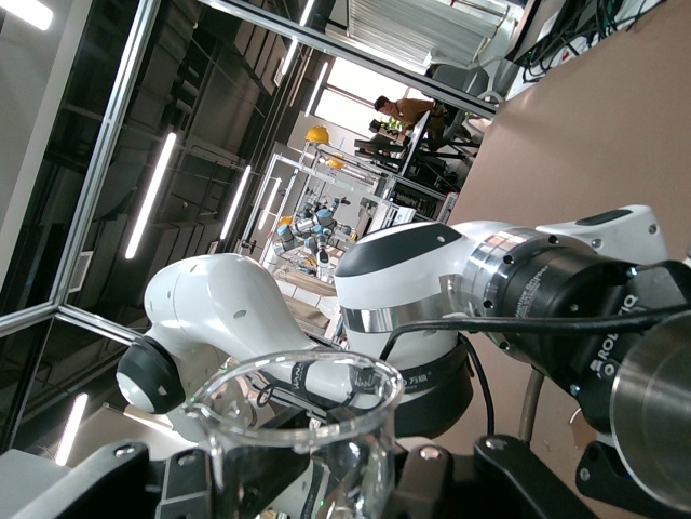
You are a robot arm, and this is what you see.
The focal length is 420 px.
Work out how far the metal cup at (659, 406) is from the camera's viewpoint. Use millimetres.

115 mm

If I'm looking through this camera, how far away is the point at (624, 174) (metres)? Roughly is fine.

0.55 m

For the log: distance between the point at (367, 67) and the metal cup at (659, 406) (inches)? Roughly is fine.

54 in

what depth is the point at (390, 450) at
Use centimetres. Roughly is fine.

11 cm

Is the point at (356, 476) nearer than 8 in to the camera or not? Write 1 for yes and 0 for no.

1

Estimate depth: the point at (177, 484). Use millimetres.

96 mm

